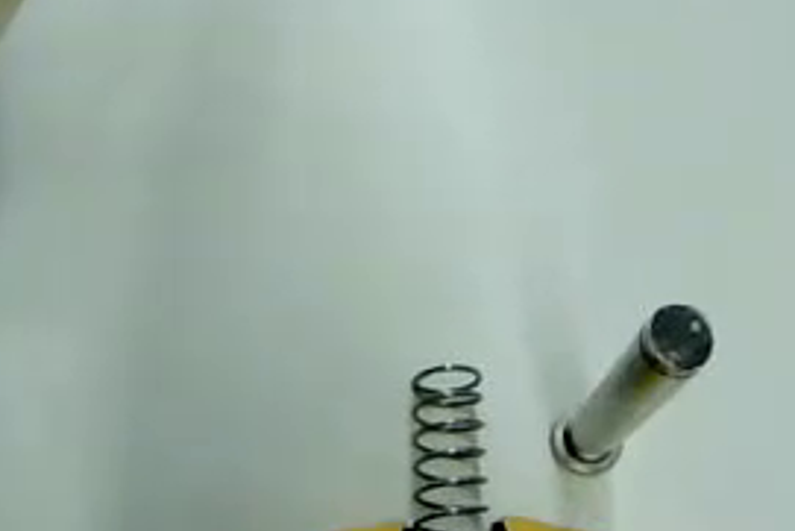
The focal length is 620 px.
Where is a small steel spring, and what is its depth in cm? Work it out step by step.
Position in the image: (450, 476)
Opposite edges: (414, 485), (485, 483)
Apparent size = sqrt((485 - 414)**2 + (485 - 483)**2) = 71 px
Physical size ~ 1.5 cm
Depth = focal length * physical size / apparent size = 620 * 1.5 / 71 = 13.1 cm
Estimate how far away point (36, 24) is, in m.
0.21
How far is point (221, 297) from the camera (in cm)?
15.0
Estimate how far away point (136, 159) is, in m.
0.17
